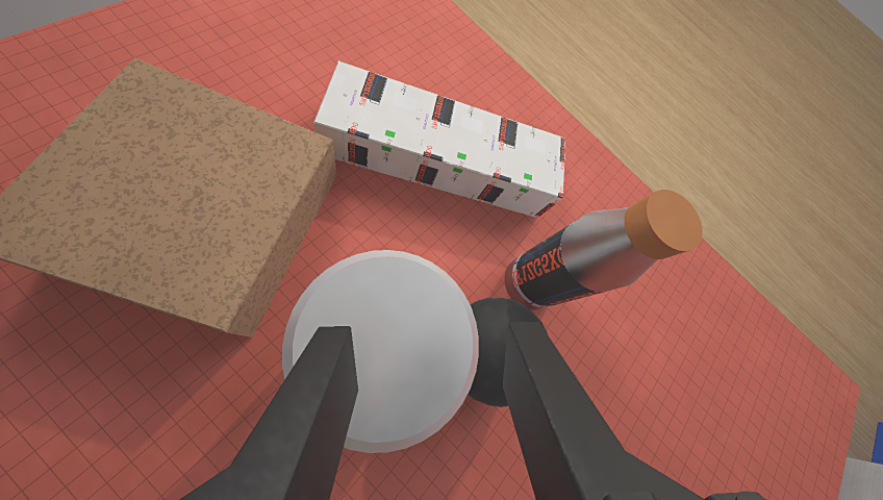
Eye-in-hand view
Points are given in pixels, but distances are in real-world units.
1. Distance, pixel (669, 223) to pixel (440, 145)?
15 cm
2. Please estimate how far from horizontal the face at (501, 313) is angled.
40°
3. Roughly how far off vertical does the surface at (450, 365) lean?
90°
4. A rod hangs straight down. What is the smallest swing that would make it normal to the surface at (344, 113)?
0°
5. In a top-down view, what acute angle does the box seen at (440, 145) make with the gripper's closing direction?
12°
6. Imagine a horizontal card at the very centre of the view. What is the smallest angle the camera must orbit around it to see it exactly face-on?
23°
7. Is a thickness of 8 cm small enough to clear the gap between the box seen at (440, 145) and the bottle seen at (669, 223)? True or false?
False
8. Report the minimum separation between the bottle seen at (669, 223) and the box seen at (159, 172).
15 cm
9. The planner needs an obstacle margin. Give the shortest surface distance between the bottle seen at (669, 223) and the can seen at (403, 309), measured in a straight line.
7 cm
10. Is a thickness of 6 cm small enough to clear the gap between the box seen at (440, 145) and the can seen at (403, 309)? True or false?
True
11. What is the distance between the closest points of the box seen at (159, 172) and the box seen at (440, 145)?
1 cm
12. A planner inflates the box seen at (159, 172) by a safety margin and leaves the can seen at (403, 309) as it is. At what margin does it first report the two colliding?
4 cm
